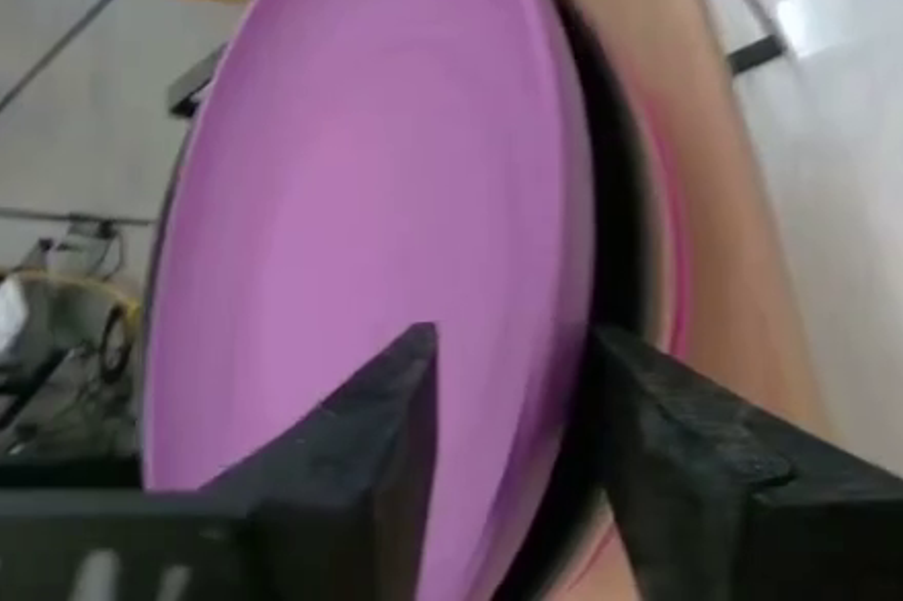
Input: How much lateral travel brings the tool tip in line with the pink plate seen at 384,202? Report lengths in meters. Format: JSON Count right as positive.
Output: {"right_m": -0.031}
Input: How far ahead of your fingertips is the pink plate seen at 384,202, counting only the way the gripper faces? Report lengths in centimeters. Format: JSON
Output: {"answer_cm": 7.1}
